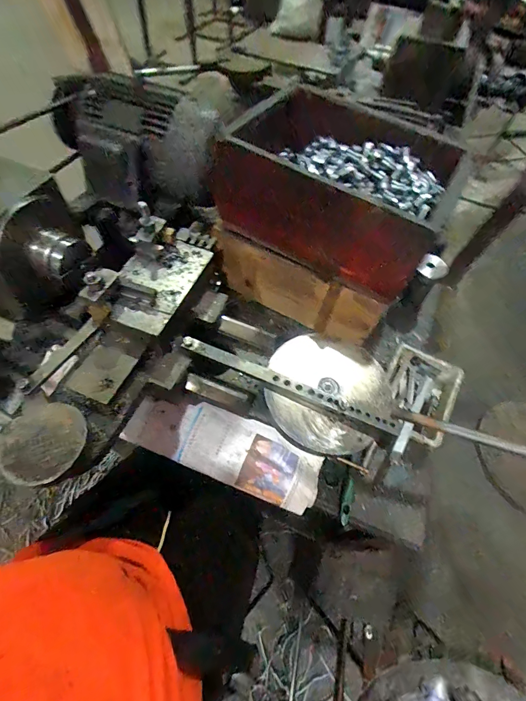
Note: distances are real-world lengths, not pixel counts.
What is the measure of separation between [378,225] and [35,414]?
0.541 metres

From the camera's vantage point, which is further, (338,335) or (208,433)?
(338,335)

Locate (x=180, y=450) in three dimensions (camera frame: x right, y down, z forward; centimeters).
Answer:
(-14.2, 17.1, 57.0)

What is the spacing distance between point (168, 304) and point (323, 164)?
1.254 ft

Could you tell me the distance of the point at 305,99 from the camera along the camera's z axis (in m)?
1.052

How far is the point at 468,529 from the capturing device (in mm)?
1314

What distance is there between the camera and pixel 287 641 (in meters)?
0.997

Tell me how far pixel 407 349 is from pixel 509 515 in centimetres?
108.4

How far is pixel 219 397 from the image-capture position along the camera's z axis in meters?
0.506

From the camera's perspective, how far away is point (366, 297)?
1.902 feet

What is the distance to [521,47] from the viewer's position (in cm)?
92.1

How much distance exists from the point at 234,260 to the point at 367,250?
27.1cm

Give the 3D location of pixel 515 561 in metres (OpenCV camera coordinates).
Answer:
(0.925, 0.771, 1.218)

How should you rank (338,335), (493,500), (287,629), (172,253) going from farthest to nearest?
(493,500), (287,629), (338,335), (172,253)

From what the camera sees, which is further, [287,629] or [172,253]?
[287,629]

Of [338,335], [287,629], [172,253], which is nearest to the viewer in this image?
[172,253]

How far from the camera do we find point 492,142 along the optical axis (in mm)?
1007

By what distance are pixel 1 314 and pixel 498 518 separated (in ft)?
5.626

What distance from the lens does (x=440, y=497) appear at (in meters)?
1.371

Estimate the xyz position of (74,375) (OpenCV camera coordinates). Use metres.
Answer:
(-0.266, 0.034, 0.467)

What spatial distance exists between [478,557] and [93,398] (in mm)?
1533

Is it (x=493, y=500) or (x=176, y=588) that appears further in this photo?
(x=493, y=500)

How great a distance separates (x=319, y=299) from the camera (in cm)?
63.9
